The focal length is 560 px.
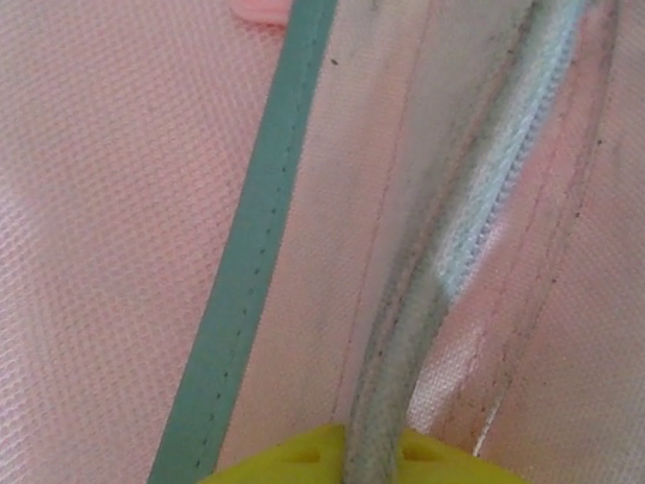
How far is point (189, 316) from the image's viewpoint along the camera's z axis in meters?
0.113

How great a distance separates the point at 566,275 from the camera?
0.322 feet

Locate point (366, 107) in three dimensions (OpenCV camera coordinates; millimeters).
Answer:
(9, -28, 114)

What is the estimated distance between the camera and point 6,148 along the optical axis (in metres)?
0.122

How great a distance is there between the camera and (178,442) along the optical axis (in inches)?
4.26

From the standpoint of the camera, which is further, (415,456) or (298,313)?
(298,313)

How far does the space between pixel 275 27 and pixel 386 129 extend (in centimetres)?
3.4

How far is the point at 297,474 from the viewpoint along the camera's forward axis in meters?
0.074

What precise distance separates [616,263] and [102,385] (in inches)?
3.94

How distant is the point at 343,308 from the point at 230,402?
0.029 metres

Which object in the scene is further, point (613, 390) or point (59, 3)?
point (59, 3)

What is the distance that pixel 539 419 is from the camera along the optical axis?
92 millimetres

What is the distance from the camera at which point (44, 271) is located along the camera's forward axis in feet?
0.383

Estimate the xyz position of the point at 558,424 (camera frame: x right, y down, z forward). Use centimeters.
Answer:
(4.0, 3.1, 9.1)

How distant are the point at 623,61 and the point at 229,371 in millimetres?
97

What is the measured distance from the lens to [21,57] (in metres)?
0.126

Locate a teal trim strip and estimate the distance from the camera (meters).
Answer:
[254, 237], 0.114 meters

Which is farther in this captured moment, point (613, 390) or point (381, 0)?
point (381, 0)
